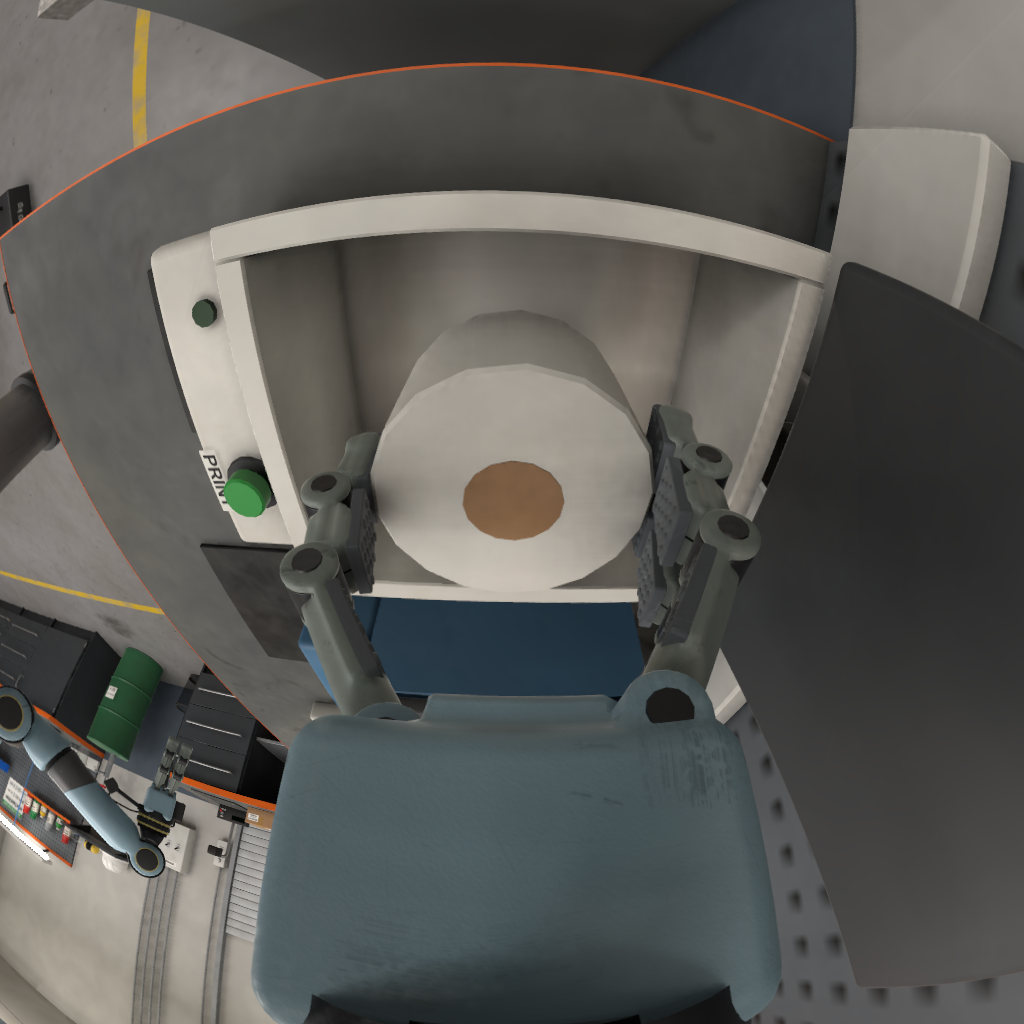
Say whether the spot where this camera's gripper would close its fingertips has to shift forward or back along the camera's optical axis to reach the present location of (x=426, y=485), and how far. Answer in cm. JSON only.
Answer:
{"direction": "back", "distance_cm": 2.2}

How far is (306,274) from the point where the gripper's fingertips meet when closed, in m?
0.117

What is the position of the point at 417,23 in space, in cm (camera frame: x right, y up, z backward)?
(-12.6, 65.3, -31.5)

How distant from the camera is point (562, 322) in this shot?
141 millimetres

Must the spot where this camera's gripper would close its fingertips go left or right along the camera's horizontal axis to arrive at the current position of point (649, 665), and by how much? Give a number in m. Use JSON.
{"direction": "right", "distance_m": 0.024}

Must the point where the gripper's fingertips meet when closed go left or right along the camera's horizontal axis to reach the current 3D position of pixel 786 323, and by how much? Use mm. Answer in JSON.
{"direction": "right", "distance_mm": 92}

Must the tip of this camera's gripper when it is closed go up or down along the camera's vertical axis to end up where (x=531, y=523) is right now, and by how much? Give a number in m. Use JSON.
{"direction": "down", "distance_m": 0.020}

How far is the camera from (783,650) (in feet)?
0.460

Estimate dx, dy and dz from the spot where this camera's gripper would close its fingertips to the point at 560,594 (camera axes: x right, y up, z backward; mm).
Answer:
(22, -55, -58)

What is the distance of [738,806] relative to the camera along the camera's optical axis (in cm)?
4.3

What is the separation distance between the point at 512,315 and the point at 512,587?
92mm

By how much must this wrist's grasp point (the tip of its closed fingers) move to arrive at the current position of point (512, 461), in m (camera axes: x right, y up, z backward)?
(0.000, -0.003, 0.028)

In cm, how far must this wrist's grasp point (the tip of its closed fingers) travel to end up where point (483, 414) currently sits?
3.8

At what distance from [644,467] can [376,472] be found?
75 mm

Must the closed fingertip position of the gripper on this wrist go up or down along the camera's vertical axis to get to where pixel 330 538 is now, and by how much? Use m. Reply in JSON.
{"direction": "down", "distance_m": 0.023}

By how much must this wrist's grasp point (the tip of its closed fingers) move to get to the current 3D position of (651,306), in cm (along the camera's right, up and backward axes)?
(7.0, 8.7, -5.3)

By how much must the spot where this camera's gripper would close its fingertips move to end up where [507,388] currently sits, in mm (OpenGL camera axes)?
(-1, 13, 41)

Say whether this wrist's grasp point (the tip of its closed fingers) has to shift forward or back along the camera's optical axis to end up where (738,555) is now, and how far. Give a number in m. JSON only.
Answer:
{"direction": "back", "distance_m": 0.061}

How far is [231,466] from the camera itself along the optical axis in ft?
0.610

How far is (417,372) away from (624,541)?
8.4cm
